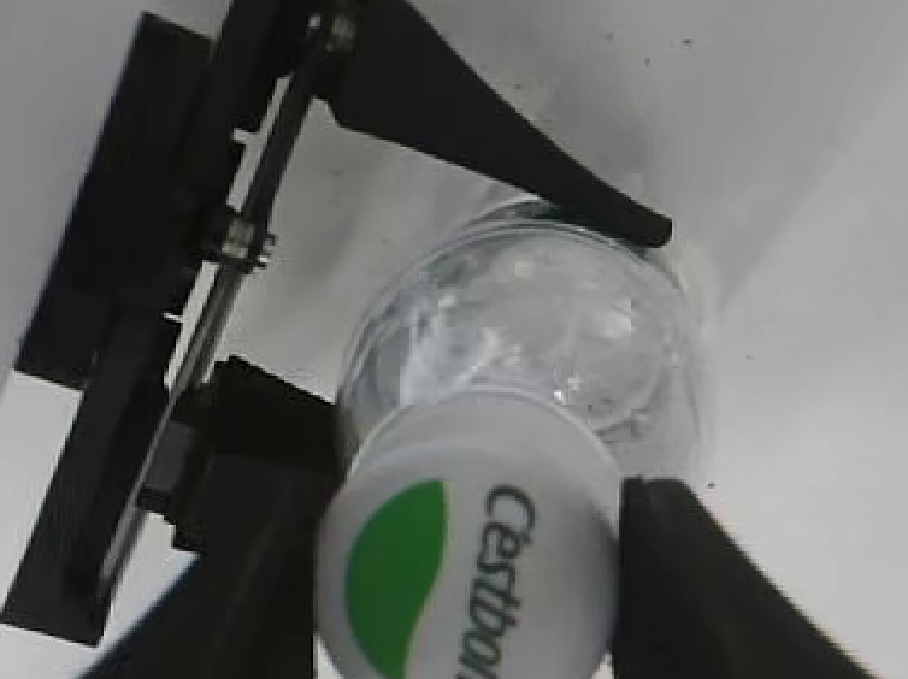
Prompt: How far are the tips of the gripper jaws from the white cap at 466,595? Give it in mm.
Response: 8 mm

